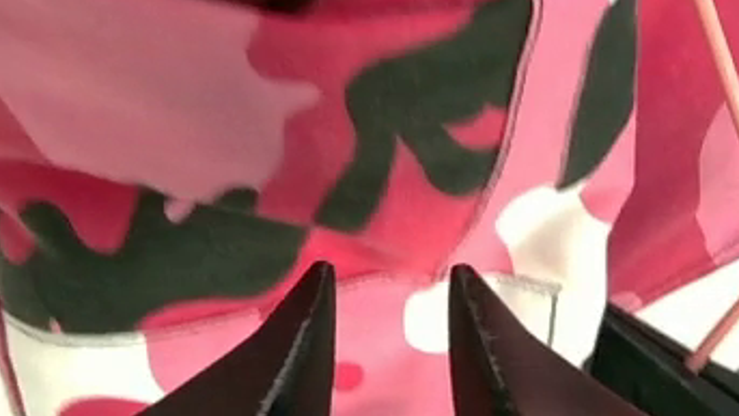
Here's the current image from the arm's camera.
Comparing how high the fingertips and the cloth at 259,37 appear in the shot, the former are lower.
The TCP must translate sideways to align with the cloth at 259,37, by 1.9 centimeters to the left.
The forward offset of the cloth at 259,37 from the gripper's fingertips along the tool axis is 2.0 centimeters.
